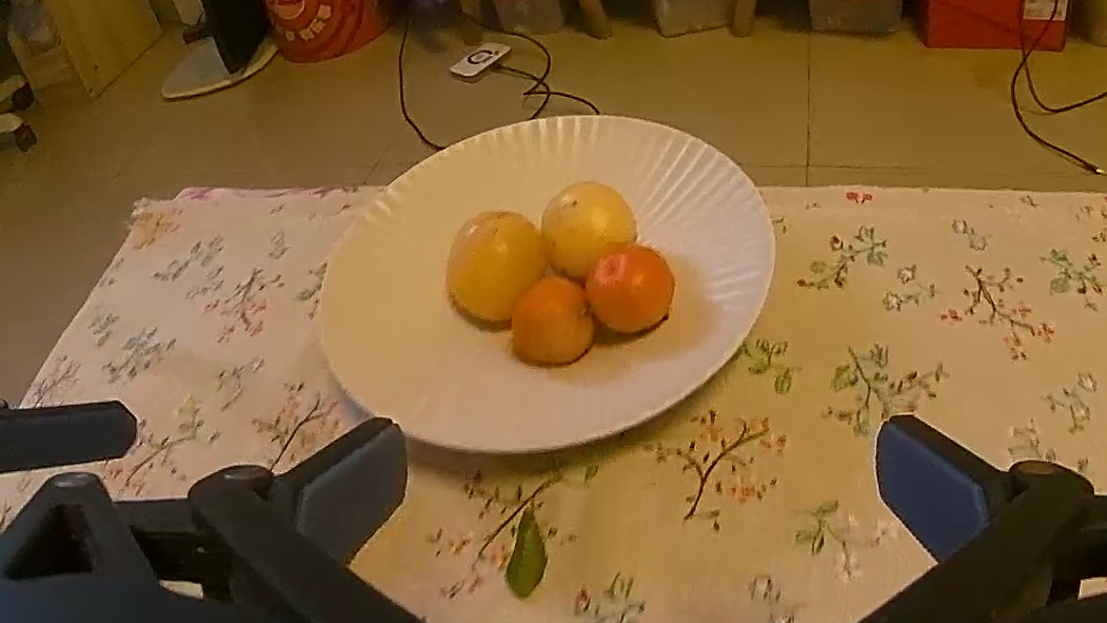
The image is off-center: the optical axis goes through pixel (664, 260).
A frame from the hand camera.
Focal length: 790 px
Operator: Give me the signed offset of the green leaf from the camera along each of the axes x right, y down, z forward, in cm.
Robot: (-4.4, 12.1, 28.6)
